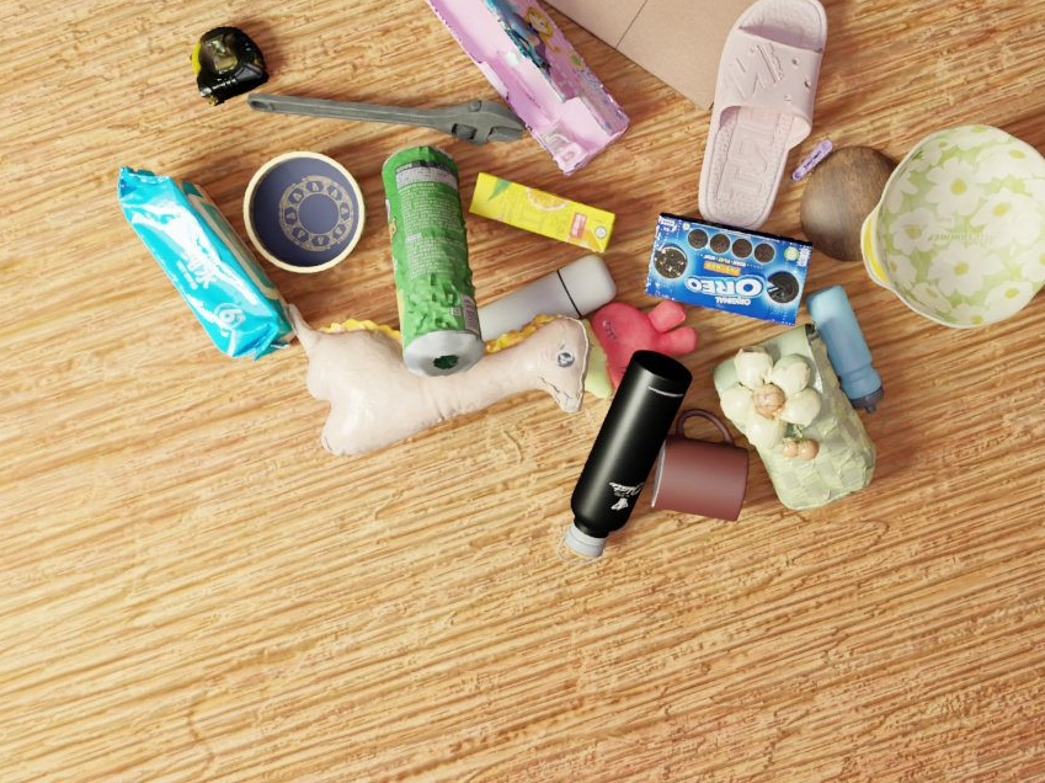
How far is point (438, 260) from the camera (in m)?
0.987
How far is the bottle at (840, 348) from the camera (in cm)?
111.0
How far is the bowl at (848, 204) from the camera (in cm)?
110.4
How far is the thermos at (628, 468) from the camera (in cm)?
109.2
